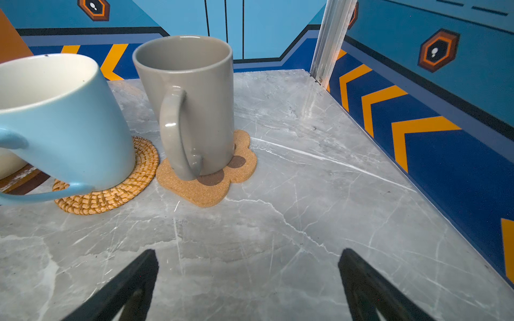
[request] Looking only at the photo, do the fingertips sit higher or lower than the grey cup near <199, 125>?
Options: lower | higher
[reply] lower
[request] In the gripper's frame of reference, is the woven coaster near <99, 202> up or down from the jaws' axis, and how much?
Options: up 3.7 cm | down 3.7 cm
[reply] down 3.7 cm
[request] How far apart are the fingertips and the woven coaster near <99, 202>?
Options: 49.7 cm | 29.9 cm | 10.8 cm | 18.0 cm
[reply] 18.0 cm
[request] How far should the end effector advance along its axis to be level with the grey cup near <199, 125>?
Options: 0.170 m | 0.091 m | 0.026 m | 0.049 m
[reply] 0.091 m
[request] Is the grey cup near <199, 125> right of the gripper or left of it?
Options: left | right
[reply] left
